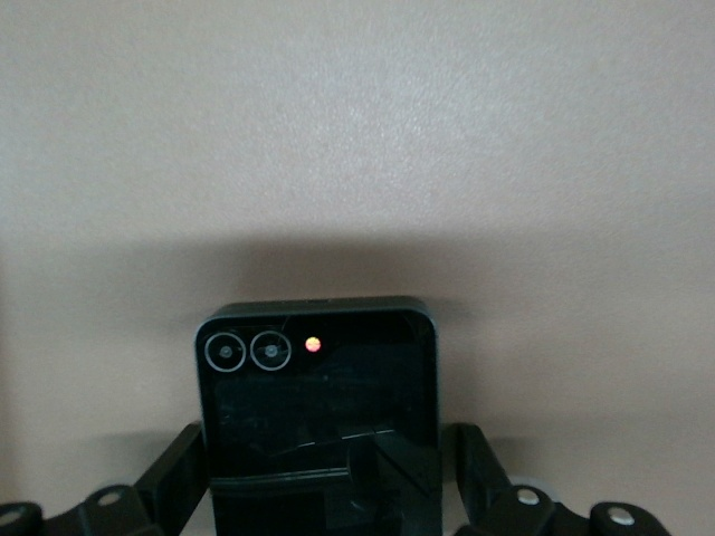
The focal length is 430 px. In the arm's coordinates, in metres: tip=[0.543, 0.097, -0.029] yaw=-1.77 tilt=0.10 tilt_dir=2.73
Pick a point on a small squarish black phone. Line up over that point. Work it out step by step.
Small squarish black phone: at (318, 418)
Going straight down, the gripper lands at: (333, 436)
Error right in the picture: about -0.001 m
Error up in the picture: about 0.026 m
Picture right, in the arm's axes = (cos(yaw), sin(yaw)) = (cos(-1.77), sin(-1.77)) = (-0.198, -0.980)
Picture up, in the arm's axes = (-sin(yaw), cos(yaw)) = (0.980, -0.198)
Move = error right * picture right + error up * picture up = -0.001 * (-0.198, -0.980) + 0.026 * (0.980, -0.198) = (0.026, -0.004) m
New position = tip + move = (0.543, 0.097) + (0.026, -0.004) = (0.569, 0.093) m
Distance to move = sqrt(0.026^2 + (-0.004)^2) = 0.026 m
Lined up before the move (within 0.02 m)? 0.026 >= 0.02, so no
